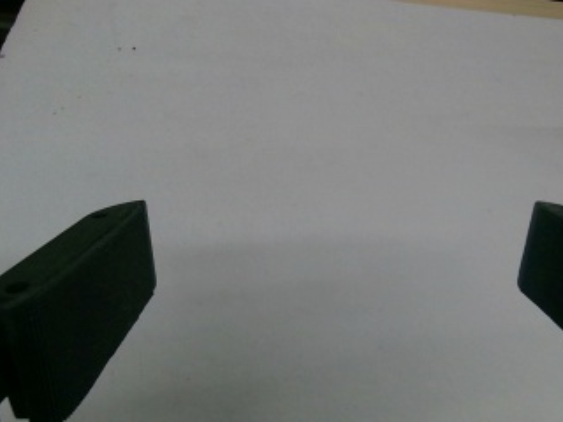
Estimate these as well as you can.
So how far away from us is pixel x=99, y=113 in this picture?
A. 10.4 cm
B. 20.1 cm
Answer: B.
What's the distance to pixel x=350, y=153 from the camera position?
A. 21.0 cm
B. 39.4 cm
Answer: A.
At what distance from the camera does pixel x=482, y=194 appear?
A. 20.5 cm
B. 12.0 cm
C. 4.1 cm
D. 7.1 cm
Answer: A.
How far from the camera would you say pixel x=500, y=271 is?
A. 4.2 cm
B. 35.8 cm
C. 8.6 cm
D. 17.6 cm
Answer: D.
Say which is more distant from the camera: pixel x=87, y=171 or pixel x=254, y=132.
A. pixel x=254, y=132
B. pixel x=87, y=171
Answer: A.
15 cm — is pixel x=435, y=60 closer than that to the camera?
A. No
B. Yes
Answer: A.
